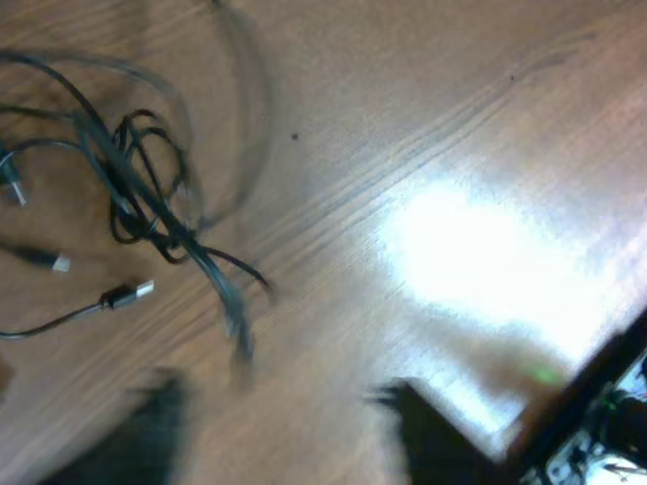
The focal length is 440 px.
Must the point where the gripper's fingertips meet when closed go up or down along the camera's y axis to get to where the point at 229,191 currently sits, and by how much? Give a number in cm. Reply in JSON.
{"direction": "up", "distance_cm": 6.8}

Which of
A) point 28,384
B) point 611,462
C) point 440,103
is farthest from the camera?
point 611,462

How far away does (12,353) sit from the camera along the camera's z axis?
246mm

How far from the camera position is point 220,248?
11.64 inches

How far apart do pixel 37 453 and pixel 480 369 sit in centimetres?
36.4

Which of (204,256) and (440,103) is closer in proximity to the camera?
(204,256)

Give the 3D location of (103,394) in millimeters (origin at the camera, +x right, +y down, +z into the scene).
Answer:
(-142, 98, 272)

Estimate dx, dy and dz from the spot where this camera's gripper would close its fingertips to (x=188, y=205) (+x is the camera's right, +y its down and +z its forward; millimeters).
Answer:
(-83, -58, 187)

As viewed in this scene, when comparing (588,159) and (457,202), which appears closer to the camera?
(457,202)

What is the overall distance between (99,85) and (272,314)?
18.7cm

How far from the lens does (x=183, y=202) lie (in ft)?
0.923

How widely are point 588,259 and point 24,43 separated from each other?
0.522 meters

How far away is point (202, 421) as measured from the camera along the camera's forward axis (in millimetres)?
305

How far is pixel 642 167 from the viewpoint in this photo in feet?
1.635

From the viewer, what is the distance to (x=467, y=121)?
0.379 meters

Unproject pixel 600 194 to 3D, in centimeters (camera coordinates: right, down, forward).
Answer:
(28.9, -5.0, 47.1)

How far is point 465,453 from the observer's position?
0.273 feet

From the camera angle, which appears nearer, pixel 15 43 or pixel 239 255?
pixel 15 43

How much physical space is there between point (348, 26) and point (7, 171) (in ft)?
0.799

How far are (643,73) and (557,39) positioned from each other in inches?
5.41

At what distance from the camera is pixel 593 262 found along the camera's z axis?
0.480 m

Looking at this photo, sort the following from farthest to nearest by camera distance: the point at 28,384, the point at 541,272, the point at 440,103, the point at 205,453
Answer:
the point at 541,272 → the point at 440,103 → the point at 205,453 → the point at 28,384

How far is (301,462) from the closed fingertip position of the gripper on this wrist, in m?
0.288

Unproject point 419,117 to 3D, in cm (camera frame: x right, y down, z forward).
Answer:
(7.7, -10.0, 35.7)

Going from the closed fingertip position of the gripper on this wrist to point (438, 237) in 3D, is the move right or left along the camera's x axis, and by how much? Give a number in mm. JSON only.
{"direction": "right", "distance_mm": 104}

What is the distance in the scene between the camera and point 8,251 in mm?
240

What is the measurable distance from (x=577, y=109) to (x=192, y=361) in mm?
424
